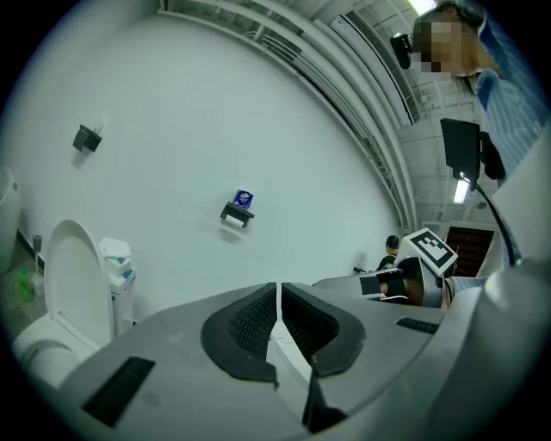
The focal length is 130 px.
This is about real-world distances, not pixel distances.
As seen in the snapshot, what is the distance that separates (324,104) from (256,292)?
1.768 metres

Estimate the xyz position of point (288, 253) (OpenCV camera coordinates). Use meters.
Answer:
(0.091, 0.264, 1.003)

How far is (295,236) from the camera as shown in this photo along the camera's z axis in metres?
1.022

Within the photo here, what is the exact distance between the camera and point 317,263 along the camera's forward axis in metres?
1.175

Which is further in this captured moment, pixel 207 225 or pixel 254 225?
pixel 254 225

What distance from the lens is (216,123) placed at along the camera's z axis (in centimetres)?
66.6

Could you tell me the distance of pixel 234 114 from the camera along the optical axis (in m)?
0.712

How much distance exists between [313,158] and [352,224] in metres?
0.917

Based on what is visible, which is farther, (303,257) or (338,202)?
(338,202)

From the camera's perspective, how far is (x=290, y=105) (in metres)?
0.912

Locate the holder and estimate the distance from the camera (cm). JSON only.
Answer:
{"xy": [238, 214], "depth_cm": 76.6}

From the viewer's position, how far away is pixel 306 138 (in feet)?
3.326

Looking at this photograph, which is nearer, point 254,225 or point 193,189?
point 193,189

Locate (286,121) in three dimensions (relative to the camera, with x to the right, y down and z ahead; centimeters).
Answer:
(7.2, -80.7, 90.4)

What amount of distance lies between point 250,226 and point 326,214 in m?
0.740

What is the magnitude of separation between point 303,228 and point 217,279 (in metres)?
0.742

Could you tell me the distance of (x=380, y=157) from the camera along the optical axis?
4.750ft

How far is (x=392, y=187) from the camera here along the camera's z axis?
183.4 centimetres
